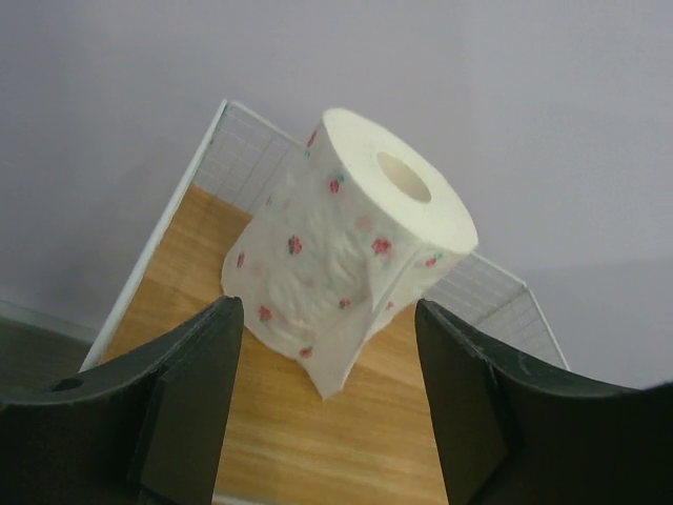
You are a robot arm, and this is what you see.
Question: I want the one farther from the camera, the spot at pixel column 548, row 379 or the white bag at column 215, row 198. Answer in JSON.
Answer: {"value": null}

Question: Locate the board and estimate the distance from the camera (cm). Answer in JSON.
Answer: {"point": [315, 442], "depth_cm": 21.8}

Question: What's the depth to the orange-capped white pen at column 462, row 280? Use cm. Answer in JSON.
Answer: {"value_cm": null}

